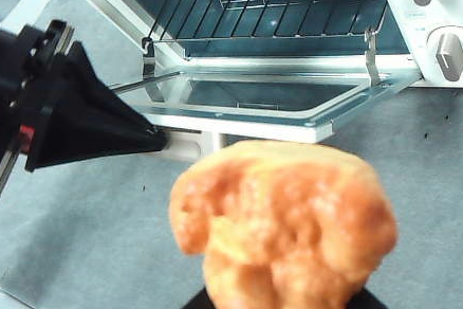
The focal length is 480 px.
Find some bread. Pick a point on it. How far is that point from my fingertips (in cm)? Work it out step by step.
Where the fingertips would meet: at (285, 279), depth: about 12.3 cm
Bread: at (284, 240), depth: about 8.7 cm
Forward = object depth - fingertip depth = 8.7 - 12.3 = -3.6 cm
Right of the fingertips: about 0.0 cm
Down from the fingertips: about -1.6 cm
Distance = sqrt(forward^2 + right^2 + down^2) = sqrt((-3.6)^2 + 0.0^2 + (-1.6)^2) = 3.9 cm
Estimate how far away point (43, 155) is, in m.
0.339
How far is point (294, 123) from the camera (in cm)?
31.1
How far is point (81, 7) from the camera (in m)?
0.811
